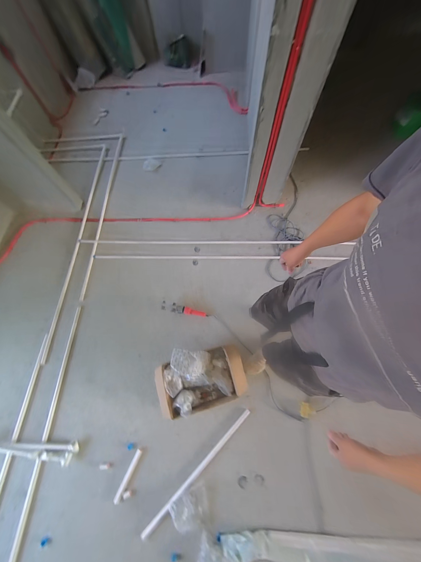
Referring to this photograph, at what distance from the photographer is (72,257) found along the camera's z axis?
5.544 feet

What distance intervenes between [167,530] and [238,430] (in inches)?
23.96

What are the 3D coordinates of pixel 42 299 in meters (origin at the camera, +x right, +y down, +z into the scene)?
(-1.469, 0.165, 1.687)

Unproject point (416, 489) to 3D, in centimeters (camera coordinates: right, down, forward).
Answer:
(39.2, 39.7, 36.8)

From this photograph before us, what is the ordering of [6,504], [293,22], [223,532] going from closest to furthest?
[293,22] → [223,532] → [6,504]

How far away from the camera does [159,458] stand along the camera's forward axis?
3.903ft

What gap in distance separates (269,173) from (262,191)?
0.530 feet

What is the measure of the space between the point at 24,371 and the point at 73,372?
0.411 meters

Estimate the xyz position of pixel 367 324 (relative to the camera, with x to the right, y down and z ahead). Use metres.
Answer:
(0.205, 0.056, 0.252)

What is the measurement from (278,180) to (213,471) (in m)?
2.057

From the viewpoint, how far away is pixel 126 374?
4.524 feet

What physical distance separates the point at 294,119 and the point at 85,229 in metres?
1.856

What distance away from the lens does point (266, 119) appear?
1100 millimetres

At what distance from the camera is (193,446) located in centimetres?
120.4

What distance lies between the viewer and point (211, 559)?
0.996 metres

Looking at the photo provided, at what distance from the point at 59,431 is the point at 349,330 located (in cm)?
177.7

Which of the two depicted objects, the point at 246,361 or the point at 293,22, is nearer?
the point at 293,22

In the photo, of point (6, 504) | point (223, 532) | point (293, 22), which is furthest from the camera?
point (6, 504)

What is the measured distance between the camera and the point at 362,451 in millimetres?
447

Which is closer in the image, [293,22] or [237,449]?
[293,22]

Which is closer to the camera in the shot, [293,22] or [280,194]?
[293,22]

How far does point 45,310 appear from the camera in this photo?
1.679 m

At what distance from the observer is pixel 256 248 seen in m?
1.652
